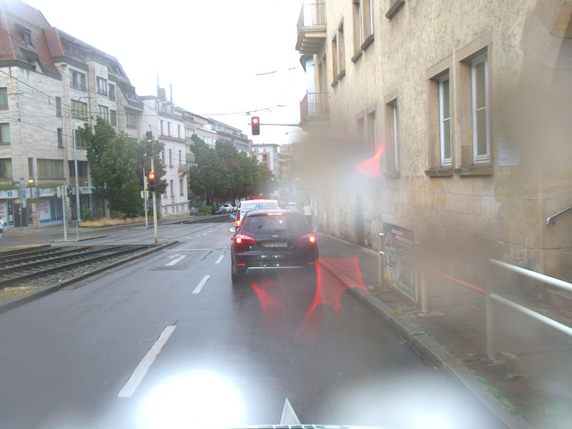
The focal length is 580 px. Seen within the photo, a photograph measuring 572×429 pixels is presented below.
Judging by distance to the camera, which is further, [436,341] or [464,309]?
[464,309]

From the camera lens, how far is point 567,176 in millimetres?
7506

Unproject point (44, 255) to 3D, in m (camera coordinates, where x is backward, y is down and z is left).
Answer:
(-23.32, 1.58, 9.84)

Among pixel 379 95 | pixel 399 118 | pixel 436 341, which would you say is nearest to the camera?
pixel 436 341

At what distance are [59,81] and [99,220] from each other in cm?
1475

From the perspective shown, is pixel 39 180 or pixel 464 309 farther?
pixel 39 180

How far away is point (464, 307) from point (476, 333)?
54.9 inches

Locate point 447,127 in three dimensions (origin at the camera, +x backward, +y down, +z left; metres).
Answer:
(-11.61, -1.66, -3.24)

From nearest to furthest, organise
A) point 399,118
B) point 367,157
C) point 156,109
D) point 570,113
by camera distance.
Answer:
point 570,113
point 399,118
point 367,157
point 156,109

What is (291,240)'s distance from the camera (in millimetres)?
11085

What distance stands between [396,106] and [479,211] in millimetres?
6413

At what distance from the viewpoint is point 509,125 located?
27.1 feet

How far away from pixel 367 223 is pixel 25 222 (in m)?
41.5

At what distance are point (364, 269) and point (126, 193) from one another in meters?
58.4

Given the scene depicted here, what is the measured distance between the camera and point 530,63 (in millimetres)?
7522

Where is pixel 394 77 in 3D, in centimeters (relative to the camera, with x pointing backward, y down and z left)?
(-1456, -329, -274)

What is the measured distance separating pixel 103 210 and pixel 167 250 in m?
40.8

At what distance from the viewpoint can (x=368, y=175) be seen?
726 inches

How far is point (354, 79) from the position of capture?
20.2 m

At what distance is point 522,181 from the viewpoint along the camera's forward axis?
7.95 m

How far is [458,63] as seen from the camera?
399 inches

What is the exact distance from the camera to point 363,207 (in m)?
19.6
